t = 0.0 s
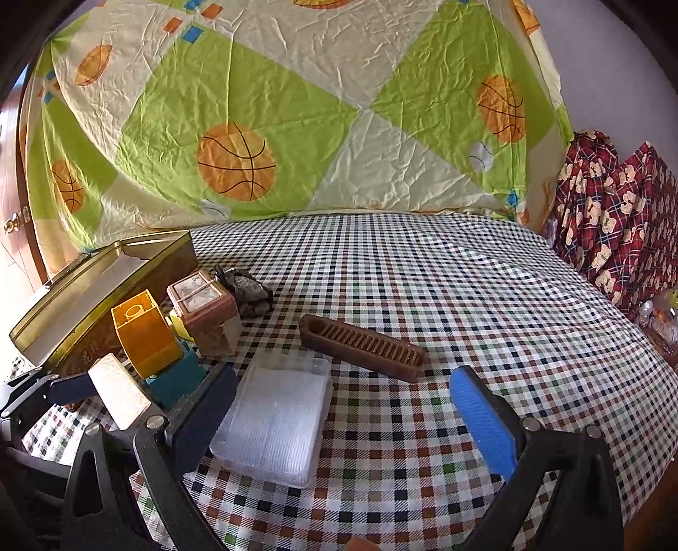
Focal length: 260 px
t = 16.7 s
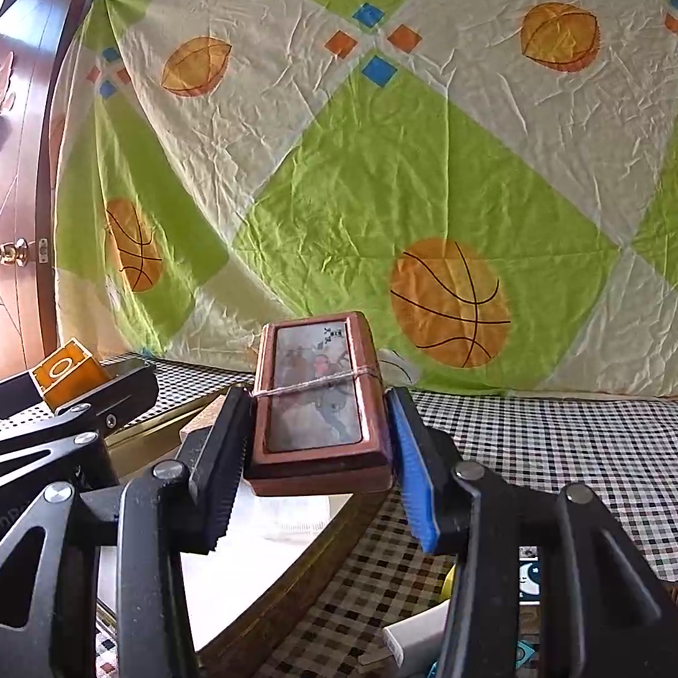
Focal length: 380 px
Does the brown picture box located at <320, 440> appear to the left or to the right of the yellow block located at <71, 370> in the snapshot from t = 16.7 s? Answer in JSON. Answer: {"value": "right"}
